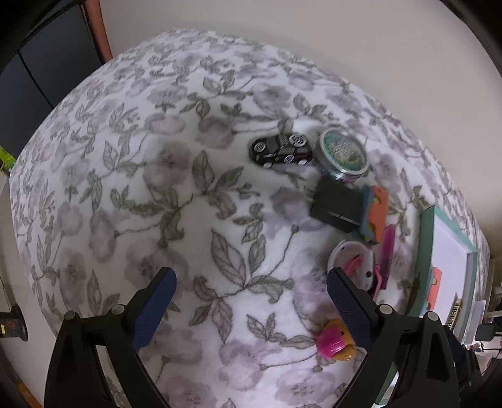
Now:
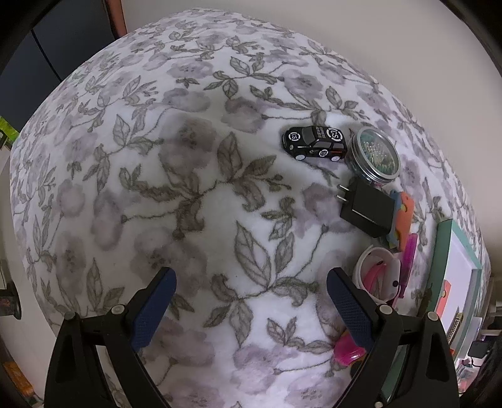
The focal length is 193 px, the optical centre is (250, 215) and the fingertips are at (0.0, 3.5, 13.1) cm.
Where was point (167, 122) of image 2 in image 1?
[148, 146]
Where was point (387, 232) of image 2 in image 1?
[358, 226]
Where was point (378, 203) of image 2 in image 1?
[345, 199]
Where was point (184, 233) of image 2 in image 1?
[168, 243]
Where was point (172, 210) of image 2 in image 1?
[156, 223]
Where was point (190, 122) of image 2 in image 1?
[168, 145]
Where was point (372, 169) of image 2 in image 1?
[337, 167]
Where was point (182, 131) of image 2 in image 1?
[161, 153]
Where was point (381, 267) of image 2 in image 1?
[356, 260]
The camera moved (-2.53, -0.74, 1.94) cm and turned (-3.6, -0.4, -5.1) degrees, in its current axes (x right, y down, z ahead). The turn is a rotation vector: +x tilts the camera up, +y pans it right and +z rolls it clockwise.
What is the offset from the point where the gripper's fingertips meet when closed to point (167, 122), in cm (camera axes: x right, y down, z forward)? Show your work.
In image 1: (148, 146)
Lens distortion: too large to triangulate
Depth: about 18.1 cm
Right of the camera: about -9.1 cm
Down from the camera: about -10.3 cm
Offset = (right, down, depth) - fingertips = (-9.1, -10.3, 18.1) - (0.0, 3.5, 13.1) = (-9.1, -13.8, 5.0) cm
Would the fingertips close on that exact spot? no
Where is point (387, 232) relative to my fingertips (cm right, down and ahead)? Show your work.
In image 1: (358, 226)
Lens distortion: too large to triangulate
Depth: about 15.3 cm
Right of the camera: about 13.4 cm
Down from the camera: about 1.7 cm
Offset = (right, down, depth) - fingertips = (13.4, 1.7, 15.3) - (0.0, 3.5, 13.1) = (13.4, -1.8, 2.2) cm
Would the fingertips close on that exact spot? no
